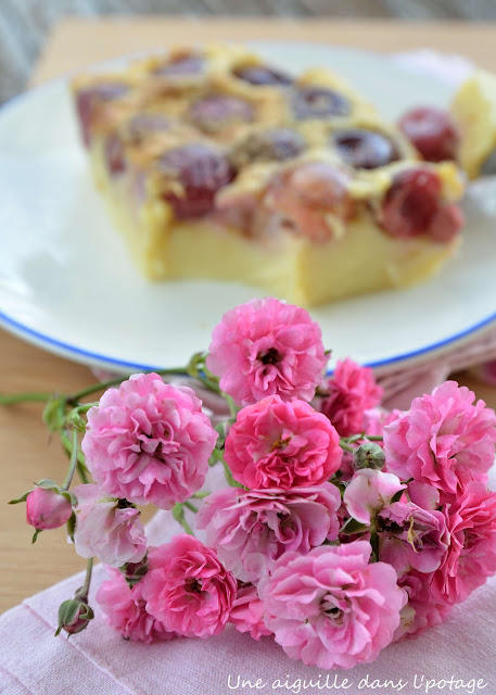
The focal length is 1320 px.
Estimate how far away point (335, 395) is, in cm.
27.0
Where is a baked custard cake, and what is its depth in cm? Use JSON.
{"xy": [262, 176], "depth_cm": 39.4}
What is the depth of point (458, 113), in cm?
42.2
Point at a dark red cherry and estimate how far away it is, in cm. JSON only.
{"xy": [194, 178], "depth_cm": 39.9}
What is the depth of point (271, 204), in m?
0.390
